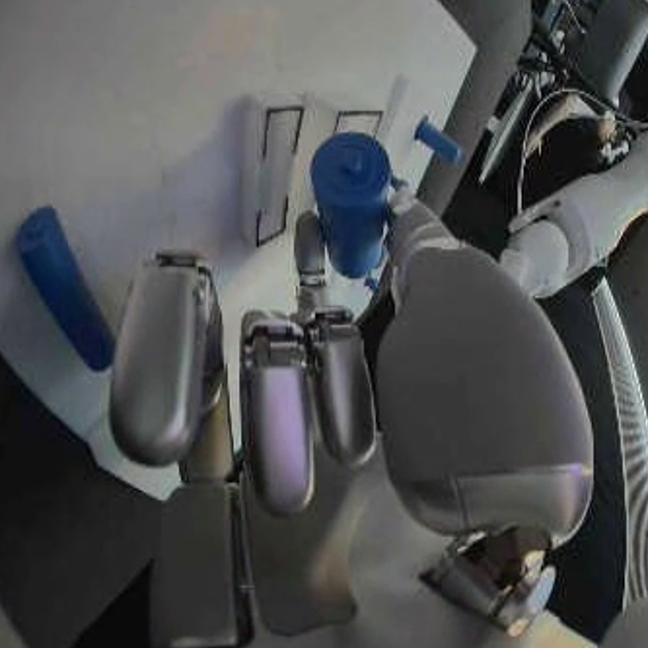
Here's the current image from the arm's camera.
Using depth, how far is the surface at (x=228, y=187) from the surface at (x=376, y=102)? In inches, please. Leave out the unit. 4.0
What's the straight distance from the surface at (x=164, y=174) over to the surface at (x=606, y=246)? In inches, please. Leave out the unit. 19.0
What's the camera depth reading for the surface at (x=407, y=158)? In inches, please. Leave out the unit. 8.6
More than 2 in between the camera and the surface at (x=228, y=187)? yes
